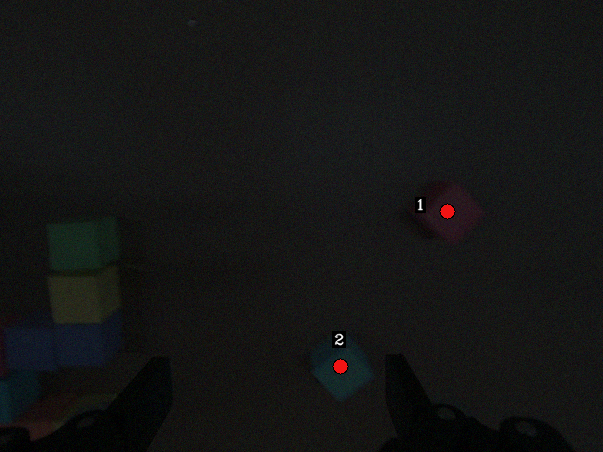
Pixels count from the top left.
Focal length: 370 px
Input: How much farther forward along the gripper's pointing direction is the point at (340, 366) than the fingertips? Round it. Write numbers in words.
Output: Thirty-one centimetres.
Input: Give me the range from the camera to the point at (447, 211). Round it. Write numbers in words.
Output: Forty-seven centimetres.
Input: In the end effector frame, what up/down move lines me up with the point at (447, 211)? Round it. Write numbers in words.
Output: Four centimetres up.
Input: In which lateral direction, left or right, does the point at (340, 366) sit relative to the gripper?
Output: Right.
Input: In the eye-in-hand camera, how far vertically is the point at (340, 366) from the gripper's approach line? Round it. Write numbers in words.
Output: Seventeen centimetres down.
